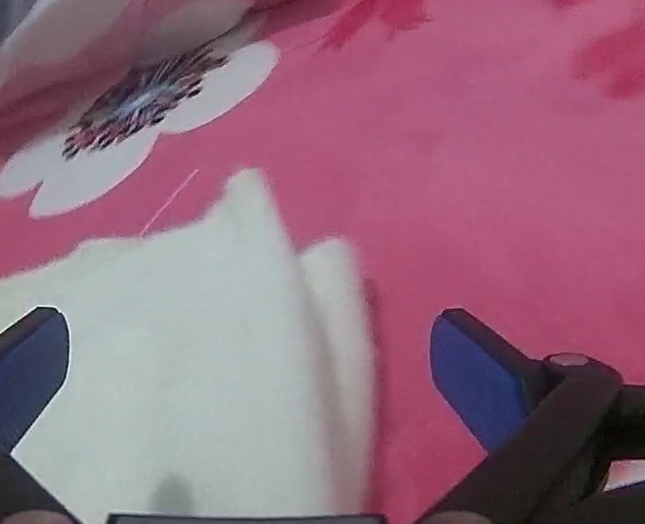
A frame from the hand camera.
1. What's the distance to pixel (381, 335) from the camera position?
About 253 mm
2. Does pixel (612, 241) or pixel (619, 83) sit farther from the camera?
Pixel (619, 83)
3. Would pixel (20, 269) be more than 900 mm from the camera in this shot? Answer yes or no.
No
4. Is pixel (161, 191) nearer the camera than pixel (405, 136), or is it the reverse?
Pixel (405, 136)
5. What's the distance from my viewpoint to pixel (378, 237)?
About 296 mm
